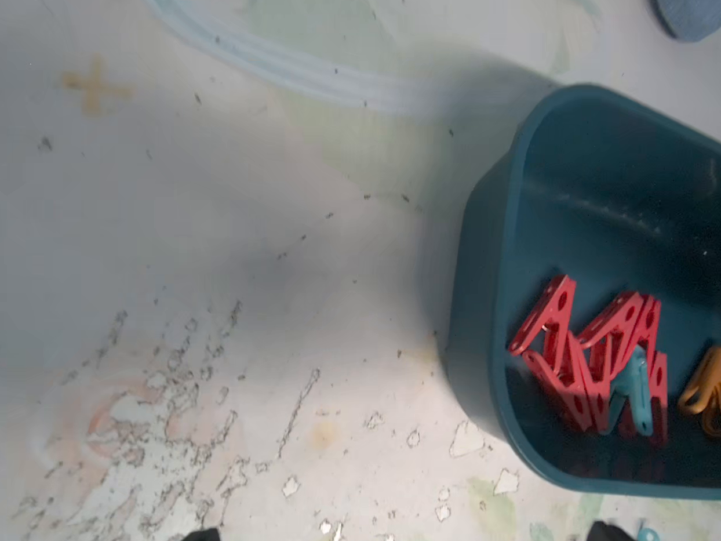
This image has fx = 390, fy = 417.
### How much does the wrist need to advance for the fingertips to be even with the teal storage box at 614,199? Answer in cm.
18.9

### Right or left: which way to slide the gripper toward the orange clothespin at 706,398?
right

### Before grasping the teal storage box at 614,199, what lateral and vertical alignment move is needed? Answer in cm.
right by 13.5, then up by 3.5

### Question for the scene: gripper goes 6.5 centimetres ahead in its facing direction — is the orange clothespin at 706,398 still beyond it?
yes

